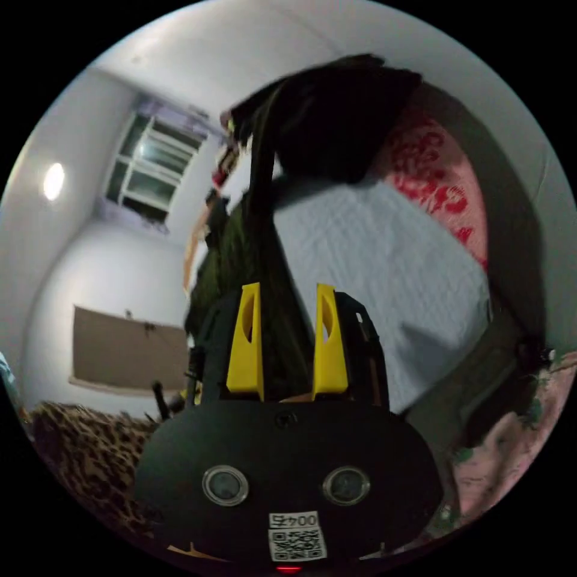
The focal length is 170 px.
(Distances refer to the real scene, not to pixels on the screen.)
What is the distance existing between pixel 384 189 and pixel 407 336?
239 millimetres

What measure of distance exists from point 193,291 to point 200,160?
3.15 metres

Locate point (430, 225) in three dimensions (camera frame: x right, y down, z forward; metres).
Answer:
(0.196, -0.094, 0.174)

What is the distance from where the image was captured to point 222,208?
729 mm

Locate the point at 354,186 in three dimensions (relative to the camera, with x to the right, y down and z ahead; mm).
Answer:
(124, -205, 270)

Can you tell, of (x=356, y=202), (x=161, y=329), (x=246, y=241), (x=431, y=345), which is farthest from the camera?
(x=161, y=329)

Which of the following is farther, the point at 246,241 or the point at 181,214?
the point at 181,214

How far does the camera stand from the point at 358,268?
9.59 inches

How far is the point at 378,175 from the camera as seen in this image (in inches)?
9.34

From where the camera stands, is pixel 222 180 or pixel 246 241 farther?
pixel 222 180

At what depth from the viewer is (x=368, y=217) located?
9.62 inches

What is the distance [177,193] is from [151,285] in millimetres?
1918

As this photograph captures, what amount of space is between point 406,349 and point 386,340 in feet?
0.10

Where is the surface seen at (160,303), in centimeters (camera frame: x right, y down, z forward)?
(-221.4, 16.9, 234.8)

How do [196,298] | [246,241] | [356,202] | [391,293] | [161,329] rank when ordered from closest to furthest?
[391,293]
[356,202]
[246,241]
[196,298]
[161,329]

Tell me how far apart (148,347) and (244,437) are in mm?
2359

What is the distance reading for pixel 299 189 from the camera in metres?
0.38

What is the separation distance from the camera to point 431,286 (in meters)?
0.17

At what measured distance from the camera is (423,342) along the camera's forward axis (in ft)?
0.53

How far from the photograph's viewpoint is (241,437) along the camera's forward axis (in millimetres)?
39

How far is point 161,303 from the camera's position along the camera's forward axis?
7.735 feet

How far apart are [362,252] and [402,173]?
0.17 metres
